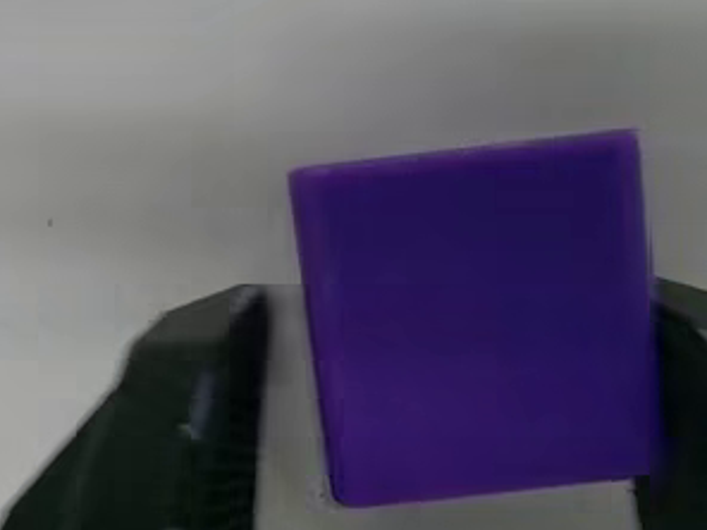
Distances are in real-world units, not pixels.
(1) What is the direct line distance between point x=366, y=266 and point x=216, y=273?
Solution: ~2.6 cm
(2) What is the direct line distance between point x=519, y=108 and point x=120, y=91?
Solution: ~4.2 cm
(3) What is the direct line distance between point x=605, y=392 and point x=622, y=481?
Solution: ~0.9 cm
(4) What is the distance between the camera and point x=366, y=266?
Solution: ~7.8 cm
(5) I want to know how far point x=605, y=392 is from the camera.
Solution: ~8.0 cm
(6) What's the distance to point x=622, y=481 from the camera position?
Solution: ~8.3 cm
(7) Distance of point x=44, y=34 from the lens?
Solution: ~9.8 cm
